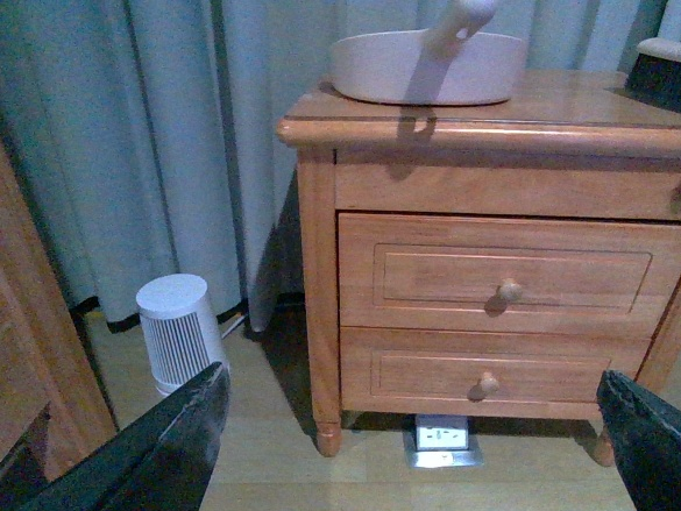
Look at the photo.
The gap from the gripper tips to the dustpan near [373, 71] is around 42 cm.
